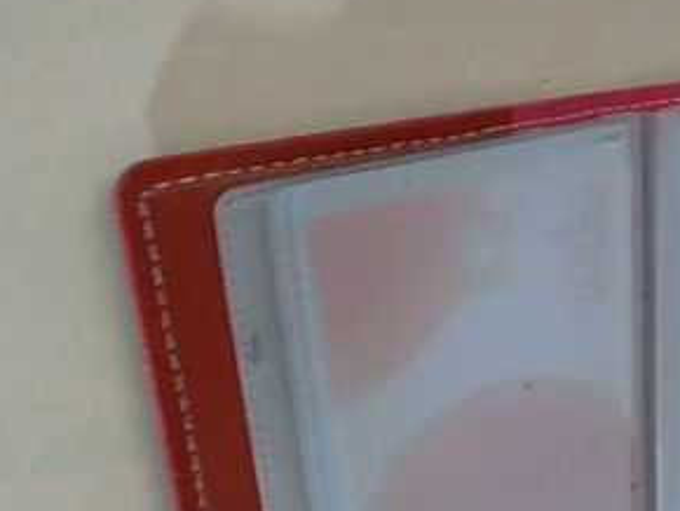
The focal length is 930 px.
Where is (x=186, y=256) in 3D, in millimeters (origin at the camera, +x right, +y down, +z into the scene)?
(-19, 0, 122)

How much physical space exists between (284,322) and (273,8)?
4.1 centimetres

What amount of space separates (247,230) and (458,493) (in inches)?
2.14

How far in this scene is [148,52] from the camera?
0.395 feet

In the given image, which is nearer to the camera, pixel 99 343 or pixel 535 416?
pixel 99 343

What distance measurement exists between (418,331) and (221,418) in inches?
1.19

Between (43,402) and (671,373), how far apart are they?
0.331ft

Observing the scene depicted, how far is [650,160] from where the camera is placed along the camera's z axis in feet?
0.480

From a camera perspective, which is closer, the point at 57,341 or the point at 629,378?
the point at 57,341

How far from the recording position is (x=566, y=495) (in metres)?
0.152

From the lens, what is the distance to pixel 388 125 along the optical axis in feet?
0.436

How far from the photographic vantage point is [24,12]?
114 millimetres

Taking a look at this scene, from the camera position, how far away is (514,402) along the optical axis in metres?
0.144

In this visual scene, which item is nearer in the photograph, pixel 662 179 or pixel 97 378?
pixel 97 378

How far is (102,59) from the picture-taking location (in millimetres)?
119

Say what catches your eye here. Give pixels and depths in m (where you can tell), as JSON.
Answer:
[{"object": "clear sleeves", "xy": [434, 399]}, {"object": "open card holder", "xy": [528, 352], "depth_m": 0.143}]

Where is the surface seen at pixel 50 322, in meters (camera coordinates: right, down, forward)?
(-0.036, 0.009, 0.123)

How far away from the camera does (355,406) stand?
0.436 feet
